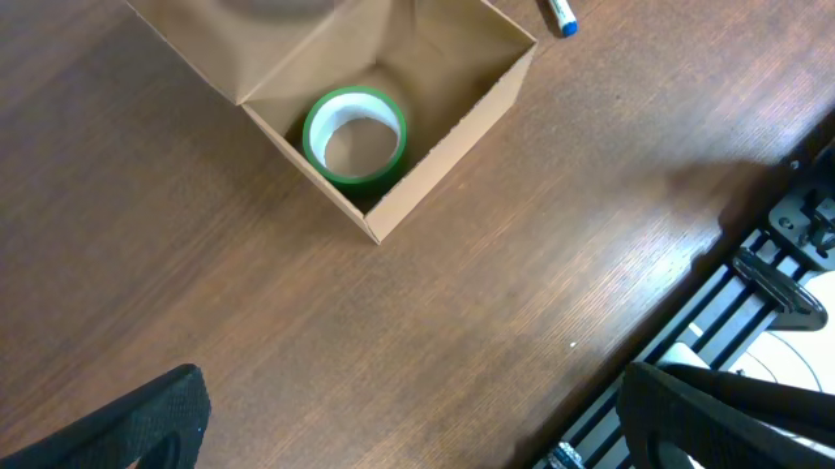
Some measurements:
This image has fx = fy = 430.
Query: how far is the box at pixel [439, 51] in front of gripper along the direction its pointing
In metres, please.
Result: 0.396 m
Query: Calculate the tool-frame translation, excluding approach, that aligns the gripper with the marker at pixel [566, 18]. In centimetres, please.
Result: 14.7 cm right, 8.2 cm up
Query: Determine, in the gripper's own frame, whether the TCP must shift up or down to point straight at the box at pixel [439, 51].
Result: up
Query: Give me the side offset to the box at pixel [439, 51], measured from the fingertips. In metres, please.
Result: 0.021 m right
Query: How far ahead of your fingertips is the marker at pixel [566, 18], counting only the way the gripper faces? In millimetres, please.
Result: 399 mm
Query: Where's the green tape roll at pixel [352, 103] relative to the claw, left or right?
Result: left
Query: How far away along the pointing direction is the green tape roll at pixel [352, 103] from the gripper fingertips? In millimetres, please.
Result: 327 mm
